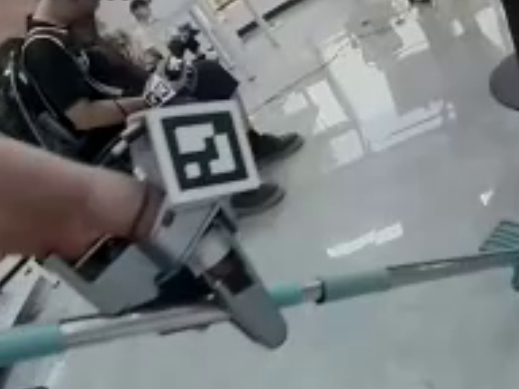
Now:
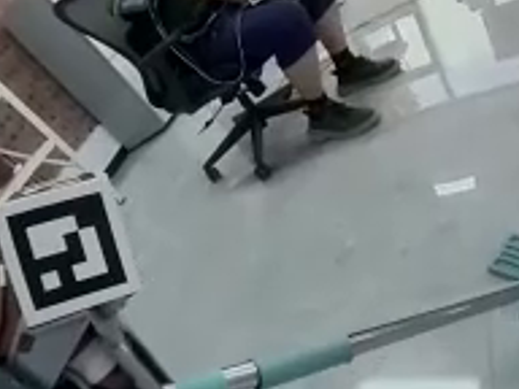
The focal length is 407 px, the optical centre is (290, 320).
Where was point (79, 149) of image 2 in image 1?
hidden
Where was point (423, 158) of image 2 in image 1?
[328, 221]
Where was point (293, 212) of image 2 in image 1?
hidden
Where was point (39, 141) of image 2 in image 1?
out of view
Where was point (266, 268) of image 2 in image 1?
[190, 342]
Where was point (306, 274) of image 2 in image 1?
[226, 344]
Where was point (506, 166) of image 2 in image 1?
[395, 227]
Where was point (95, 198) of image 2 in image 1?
moved
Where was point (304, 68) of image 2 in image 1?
hidden
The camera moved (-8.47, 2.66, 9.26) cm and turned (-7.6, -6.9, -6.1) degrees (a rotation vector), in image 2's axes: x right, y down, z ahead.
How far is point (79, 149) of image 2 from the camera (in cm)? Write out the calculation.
Match in image 1: hidden, so can't triangulate
Estimated depth ≈ 249.1 cm
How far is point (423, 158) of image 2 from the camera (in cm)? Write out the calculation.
Match in image 1: (328, 221)
Lens distortion: too large to triangulate
Estimated depth ≈ 107.6 cm
